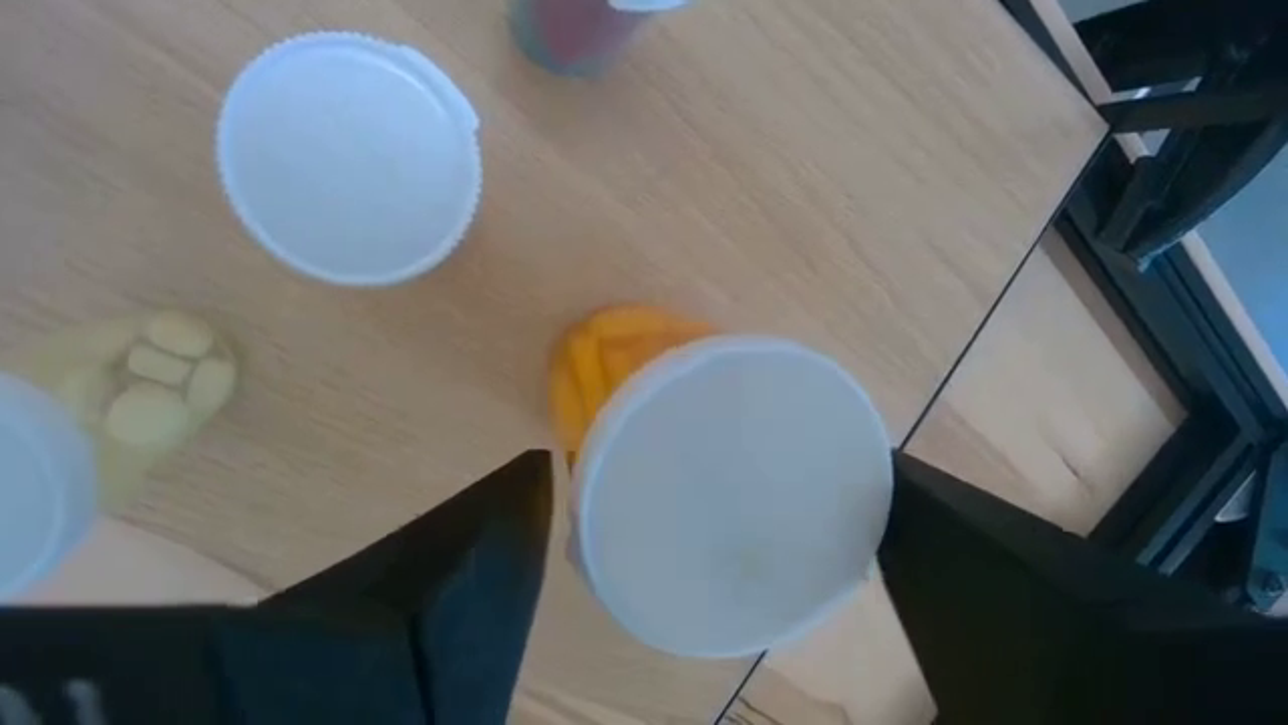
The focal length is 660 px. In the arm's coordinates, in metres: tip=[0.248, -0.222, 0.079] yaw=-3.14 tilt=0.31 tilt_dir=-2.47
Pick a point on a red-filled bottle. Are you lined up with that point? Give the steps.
Red-filled bottle: pixel (574, 33)
Spot straight below the gripper: (713, 476)
Offset right in the image: about -0.020 m
Offset up in the image: about 0.072 m
Image right, in the arm's axes = (cos(yaw), sin(yaw)) = (cos(-3.14), sin(-3.14)) = (-1.000, -0.002)
Image up, in the arm's axes = (-sin(yaw), cos(yaw)) = (0.002, -1.000)
Move = offset right * image right + offset up * image up = -0.020 * (-1.000, -0.002) + 0.072 * (0.002, -1.000) = (0.020, -0.072) m
New position = tip + move = (0.248, -0.222) + (0.020, -0.072) = (0.268, -0.294) m
Length of the move = sqrt(0.020^2 + (-0.072)^2) = 0.075 m
Lined up (within 0.02 m)? 0.075 >= 0.02, so no
